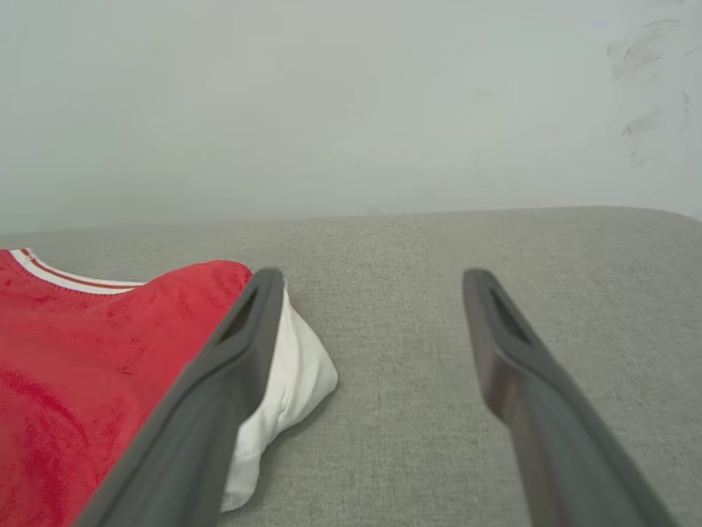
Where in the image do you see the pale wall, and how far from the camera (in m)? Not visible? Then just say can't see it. (330,65), 0.54 meters
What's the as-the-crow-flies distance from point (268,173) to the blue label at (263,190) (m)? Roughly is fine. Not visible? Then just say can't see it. can't see it
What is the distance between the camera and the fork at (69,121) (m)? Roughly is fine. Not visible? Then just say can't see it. can't see it
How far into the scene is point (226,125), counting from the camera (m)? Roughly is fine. 0.59 meters from the camera.
